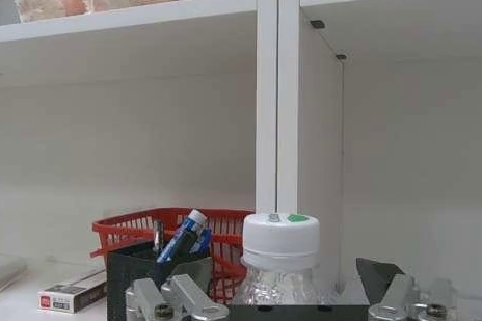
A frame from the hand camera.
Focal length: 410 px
The true width of the white cap seen at (280,241) is 3.1 centimeters.
A straight line from the red basket seen at (121,231) to the white cap seen at (280,241) would be 36.1 centimeters long.
In terms of distance to the camera, between the red basket and the white cap seen at (280,241) the larger belongs to the red basket.
